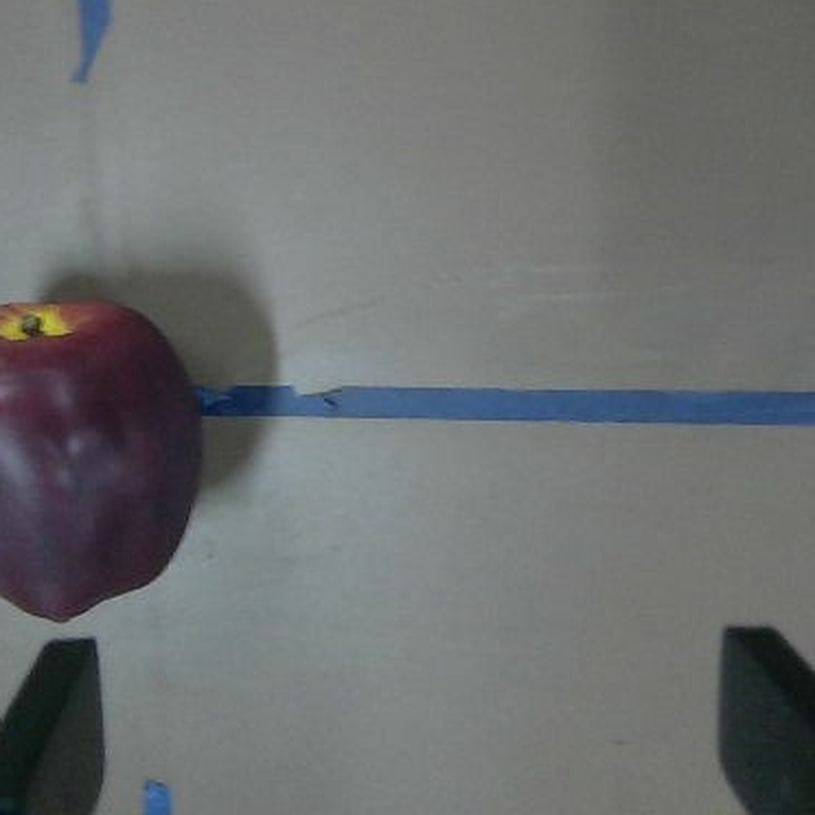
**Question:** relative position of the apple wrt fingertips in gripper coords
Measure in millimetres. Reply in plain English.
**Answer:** In the end effector's own frame, reaching the apple takes a move of 83 millimetres to the left, 14 millimetres up and 104 millimetres forward.

